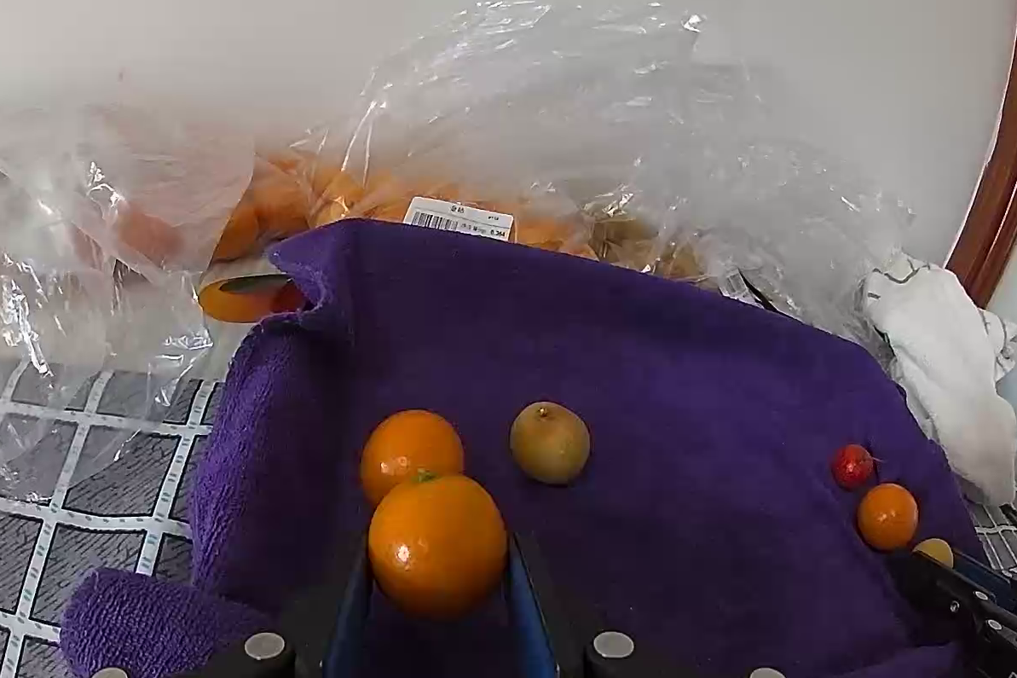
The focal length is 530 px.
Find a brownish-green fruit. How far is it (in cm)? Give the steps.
Position in the image: (548, 441)
Endpoints: (512, 425), (587, 463)
Apparent size = √((587 − 512)² + (463 − 425)²) = 84 px
Physical size ≈ 2.8 cm
Distance from the camera = focal length × physical size / apparent size = 530 × 2.8 / 84 = 17.7 cm
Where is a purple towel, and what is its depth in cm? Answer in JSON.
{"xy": [659, 367], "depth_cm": 24.3}
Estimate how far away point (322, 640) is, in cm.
7.8
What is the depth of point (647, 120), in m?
0.286
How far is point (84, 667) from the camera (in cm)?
7.9
